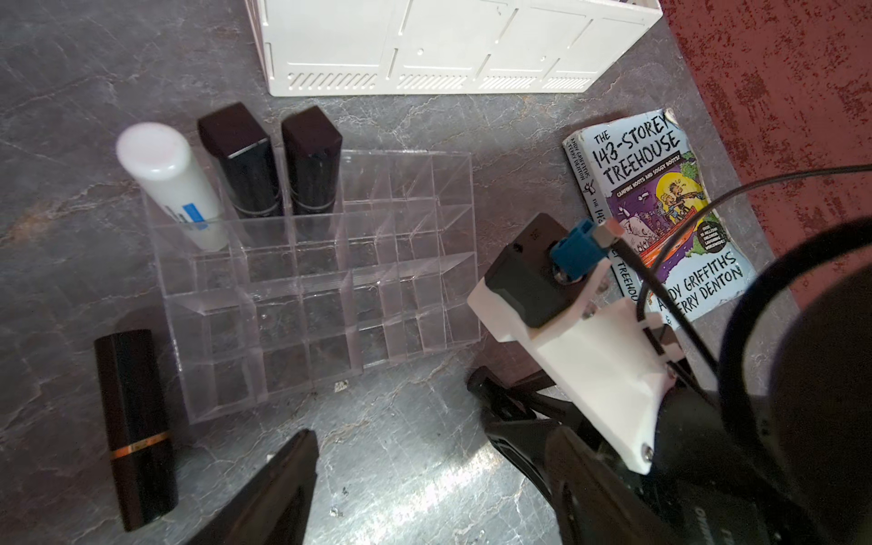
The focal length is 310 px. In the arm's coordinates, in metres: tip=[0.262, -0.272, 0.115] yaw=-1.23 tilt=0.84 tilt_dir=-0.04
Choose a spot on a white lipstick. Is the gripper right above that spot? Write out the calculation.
White lipstick: at (169, 183)
Going straight down, the gripper lands at: (367, 406)
Error right in the picture ≈ -0.086 m
Error up in the picture ≈ 0.075 m
Picture right, in the arm's axes = (cos(yaw), sin(yaw)) = (cos(-1.23), sin(-1.23)) = (0.334, -0.942)
Picture up, in the arm's axes = (-sin(yaw), cos(yaw)) = (0.942, 0.334)
Move = error right · picture right + error up · picture up = -0.086 · (0.334, -0.942) + 0.075 · (0.942, 0.334) = (0.042, 0.106) m
Target = tip + move = (0.262, -0.272) + (0.042, 0.106) = (0.304, -0.166) m
Distance to move = √(0.042² + 0.106²) = 0.114 m
Lined up (within 0.02 m)? 0.114 ≥ 0.02, so no
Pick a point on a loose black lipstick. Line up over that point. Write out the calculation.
Loose black lipstick: at (133, 424)
Going straight down, the gripper lands at: (367, 406)
Error right in the picture ≈ -0.107 m
Error up in the picture ≈ -0.001 m
Picture right, in the arm's axes = (cos(yaw), sin(yaw)) = (cos(-1.23), sin(-1.23)) = (0.334, -0.942)
Picture up, in the arm's axes = (-sin(yaw), cos(yaw)) = (0.942, 0.334)
Move = error right · picture right + error up · picture up = -0.107 · (0.334, -0.942) + (-0.001) · (0.942, 0.334) = (-0.037, 0.100) m
Target = tip + move = (0.262, -0.272) + (-0.037, 0.100) = (0.225, -0.172) m
Distance to move = √((-0.037)² + 0.100²) = 0.107 m
Lined up before moving (within 0.02 m)? 0.107 ≥ 0.02, so no
